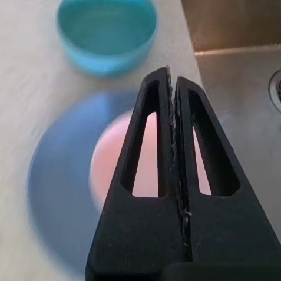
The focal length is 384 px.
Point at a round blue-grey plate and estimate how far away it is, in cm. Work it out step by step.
Pixel: (59, 177)
Edge pixels: (47, 250), (92, 96)
Apparent size = √((92 − 47)² + (250 − 96)²) = 160 px
Real size ≈ 15.5 cm
Distance = focal length × real size ÷ apparent size = 384 × 15.5 ÷ 160 = 37.2 cm
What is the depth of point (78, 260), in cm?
34.0
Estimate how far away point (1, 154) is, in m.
0.397
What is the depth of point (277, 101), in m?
0.708
